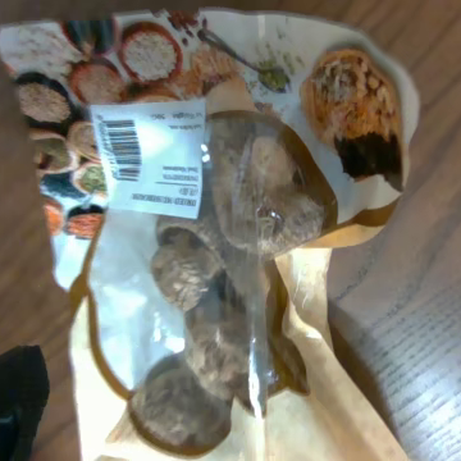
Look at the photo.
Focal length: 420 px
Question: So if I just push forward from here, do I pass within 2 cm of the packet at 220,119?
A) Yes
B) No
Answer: B)

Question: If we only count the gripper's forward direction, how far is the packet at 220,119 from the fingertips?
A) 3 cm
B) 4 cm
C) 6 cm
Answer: C)

